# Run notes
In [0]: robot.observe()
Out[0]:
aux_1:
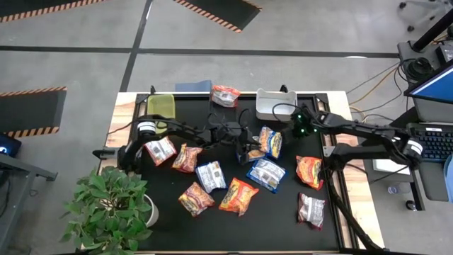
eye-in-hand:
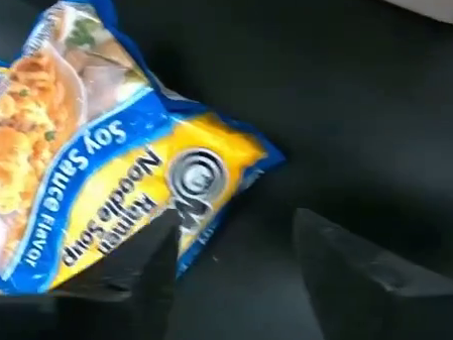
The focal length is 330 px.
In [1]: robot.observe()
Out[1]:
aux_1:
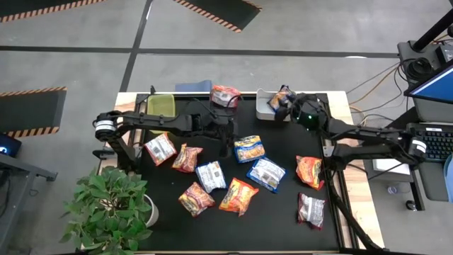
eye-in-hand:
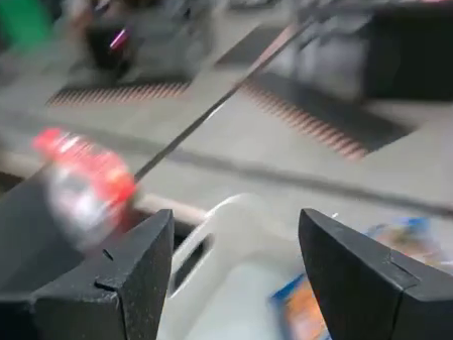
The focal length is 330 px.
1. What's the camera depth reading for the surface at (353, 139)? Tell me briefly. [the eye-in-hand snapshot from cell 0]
Roughly 136 millimetres.
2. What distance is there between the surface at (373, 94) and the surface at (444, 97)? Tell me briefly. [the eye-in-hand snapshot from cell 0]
25 millimetres or so.
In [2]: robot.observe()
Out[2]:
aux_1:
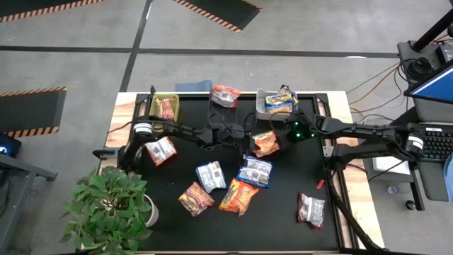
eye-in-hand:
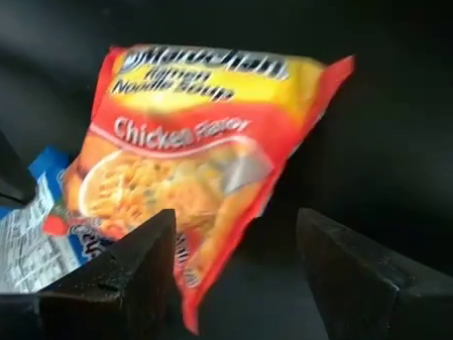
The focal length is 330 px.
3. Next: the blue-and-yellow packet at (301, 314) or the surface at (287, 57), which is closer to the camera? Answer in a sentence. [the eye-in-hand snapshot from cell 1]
The blue-and-yellow packet at (301, 314) is closer.
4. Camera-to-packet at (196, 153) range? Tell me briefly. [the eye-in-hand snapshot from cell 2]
Roughly 140 millimetres.
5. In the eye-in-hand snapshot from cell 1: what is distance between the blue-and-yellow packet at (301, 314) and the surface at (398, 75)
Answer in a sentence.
It's about 2302 millimetres.
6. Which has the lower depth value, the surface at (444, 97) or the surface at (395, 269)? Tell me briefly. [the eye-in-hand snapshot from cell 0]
the surface at (395, 269)
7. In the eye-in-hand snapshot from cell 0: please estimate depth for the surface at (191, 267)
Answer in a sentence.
The depth is 159 millimetres.
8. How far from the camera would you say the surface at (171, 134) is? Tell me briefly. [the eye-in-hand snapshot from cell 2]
Somewhere near 146 millimetres.
